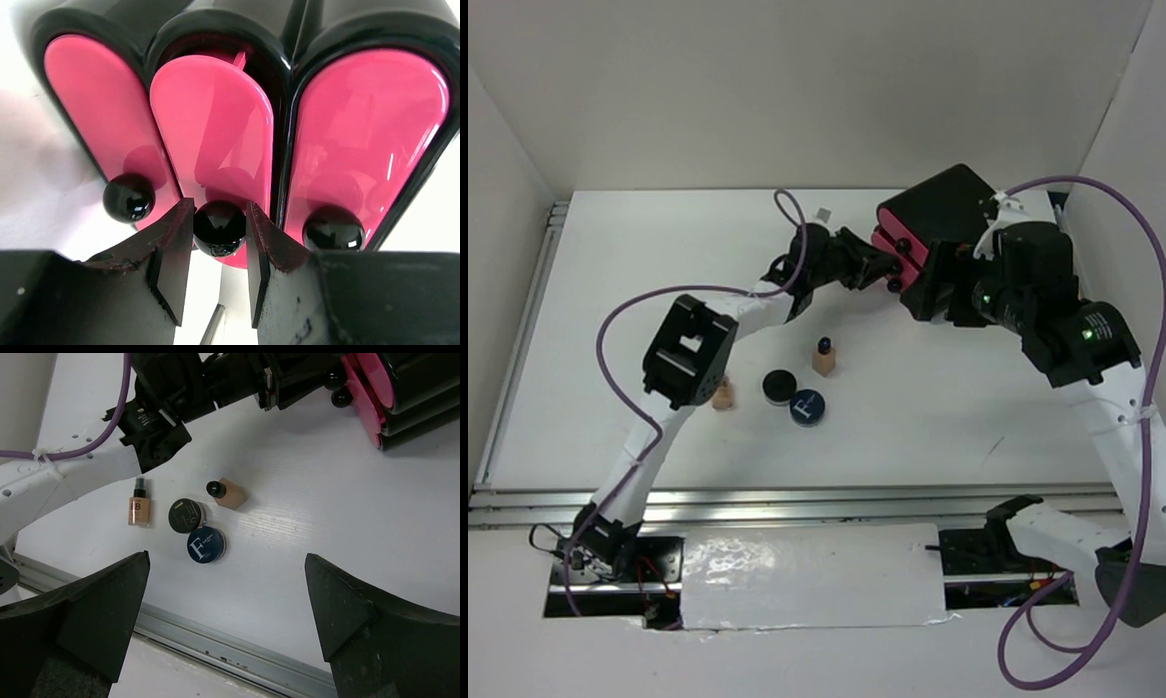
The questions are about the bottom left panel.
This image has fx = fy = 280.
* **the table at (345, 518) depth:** 41.5 centimetres.
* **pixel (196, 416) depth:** 33.6 centimetres.
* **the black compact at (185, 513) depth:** 48.9 centimetres.
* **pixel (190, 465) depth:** 52.6 centimetres.
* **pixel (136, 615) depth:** 13.4 centimetres.
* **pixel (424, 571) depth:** 37.3 centimetres.
